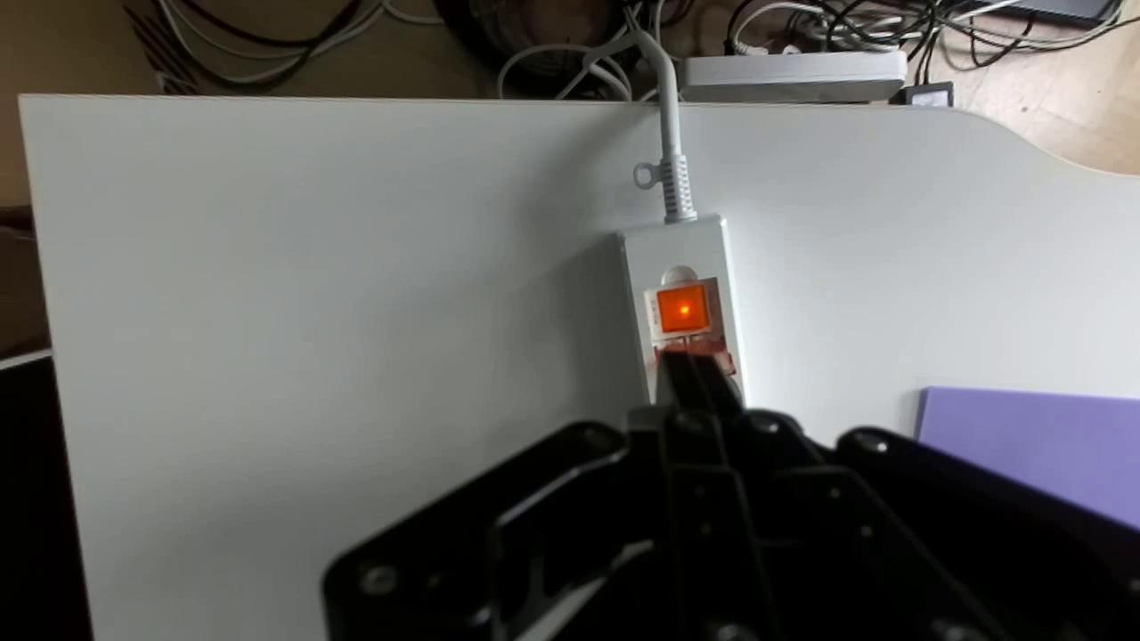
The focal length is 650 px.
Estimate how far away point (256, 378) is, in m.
0.359
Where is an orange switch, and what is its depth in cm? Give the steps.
Location: (682, 308)
Edge pixels: (660, 313), (705, 306)
Size in pixels = √((705 − 660)² + (313 − 306)²) = 46 px
Actual size ≈ 2.1 cm
Depth = focal length × actual size ÷ size in pixels = 650 × 2.1 ÷ 46 = 29.7 cm
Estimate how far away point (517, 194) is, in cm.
32.6
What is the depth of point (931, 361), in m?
0.326
